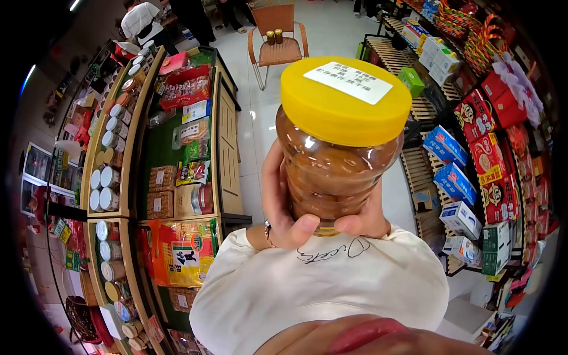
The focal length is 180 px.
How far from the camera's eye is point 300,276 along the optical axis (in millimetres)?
242

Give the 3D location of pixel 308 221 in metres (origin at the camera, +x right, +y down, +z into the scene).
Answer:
(0.016, 0.035, 0.144)

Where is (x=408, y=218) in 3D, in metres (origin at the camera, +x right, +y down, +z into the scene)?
(1.164, 0.390, 1.452)

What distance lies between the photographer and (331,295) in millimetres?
195

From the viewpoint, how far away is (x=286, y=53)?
4.720 ft

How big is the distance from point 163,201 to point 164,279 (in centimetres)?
47.0

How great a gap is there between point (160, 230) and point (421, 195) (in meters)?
1.888

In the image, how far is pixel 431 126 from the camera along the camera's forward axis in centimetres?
113.2

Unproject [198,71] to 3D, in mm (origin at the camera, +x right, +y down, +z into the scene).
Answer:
(-706, -834, 1108)

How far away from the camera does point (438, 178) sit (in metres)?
0.980

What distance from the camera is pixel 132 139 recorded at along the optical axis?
0.623m

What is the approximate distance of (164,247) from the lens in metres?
0.776

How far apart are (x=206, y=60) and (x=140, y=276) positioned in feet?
5.611

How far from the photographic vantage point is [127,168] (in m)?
0.588

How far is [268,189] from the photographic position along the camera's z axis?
0.579ft
